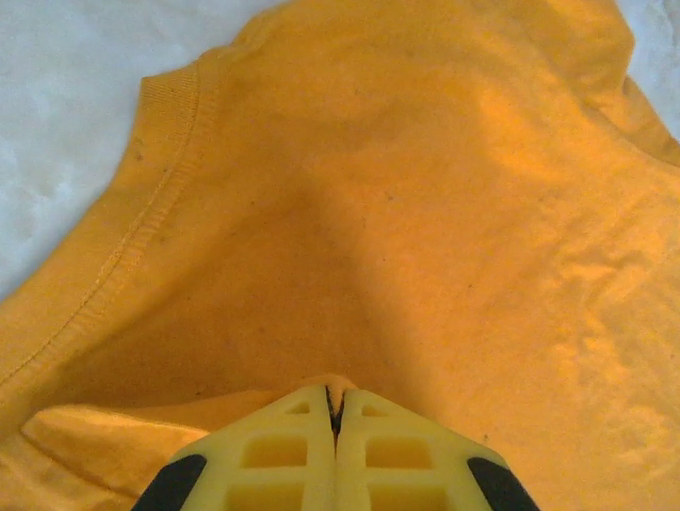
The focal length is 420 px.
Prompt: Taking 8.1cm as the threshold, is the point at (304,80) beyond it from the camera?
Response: yep

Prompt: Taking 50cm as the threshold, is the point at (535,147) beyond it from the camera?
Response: nope

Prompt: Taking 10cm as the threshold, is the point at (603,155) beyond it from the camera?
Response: yep

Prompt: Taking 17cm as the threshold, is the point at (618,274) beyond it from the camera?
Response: yep

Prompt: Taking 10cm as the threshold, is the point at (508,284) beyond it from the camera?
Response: yep

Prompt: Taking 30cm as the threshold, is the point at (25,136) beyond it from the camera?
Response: nope

